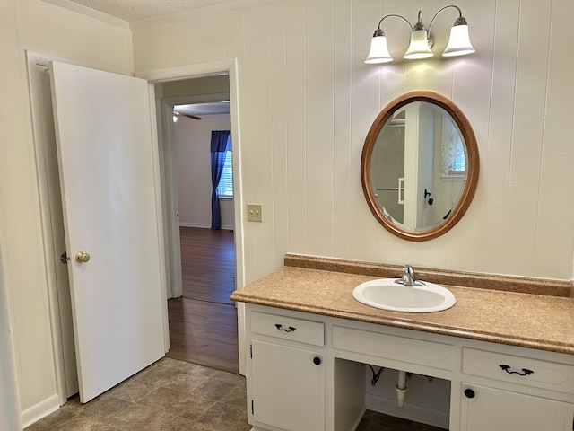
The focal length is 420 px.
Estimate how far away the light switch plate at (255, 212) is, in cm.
262.9
